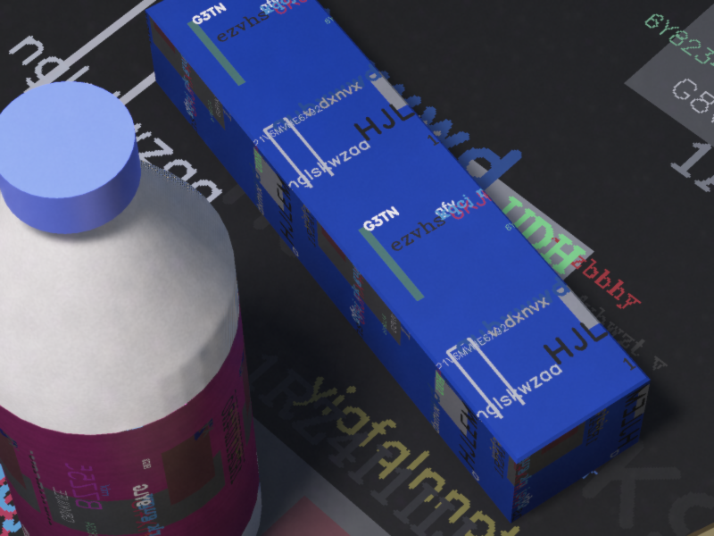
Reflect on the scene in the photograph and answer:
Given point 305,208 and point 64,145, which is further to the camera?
point 305,208

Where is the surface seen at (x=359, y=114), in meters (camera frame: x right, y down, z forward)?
(0.001, -0.044, 0.615)

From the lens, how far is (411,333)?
22.64 inches

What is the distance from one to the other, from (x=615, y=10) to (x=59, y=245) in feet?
0.914

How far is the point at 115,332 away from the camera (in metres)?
0.466

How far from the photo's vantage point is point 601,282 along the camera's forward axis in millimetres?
625

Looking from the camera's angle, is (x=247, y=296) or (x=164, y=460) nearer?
(x=164, y=460)

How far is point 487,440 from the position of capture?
56.4 cm

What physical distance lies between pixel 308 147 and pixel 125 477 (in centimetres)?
14.0

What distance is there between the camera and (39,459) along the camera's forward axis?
50.3cm

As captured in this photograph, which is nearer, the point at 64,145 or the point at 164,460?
the point at 64,145

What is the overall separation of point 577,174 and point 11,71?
0.587 feet

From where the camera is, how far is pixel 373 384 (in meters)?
0.608

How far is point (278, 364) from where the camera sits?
0.612 meters

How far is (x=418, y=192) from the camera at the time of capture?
1.967ft

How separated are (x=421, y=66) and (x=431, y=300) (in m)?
0.114

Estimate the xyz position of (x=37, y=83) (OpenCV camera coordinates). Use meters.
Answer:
(-0.099, -0.057, 0.668)

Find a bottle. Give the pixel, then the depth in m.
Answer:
[116,334], 0.466 m
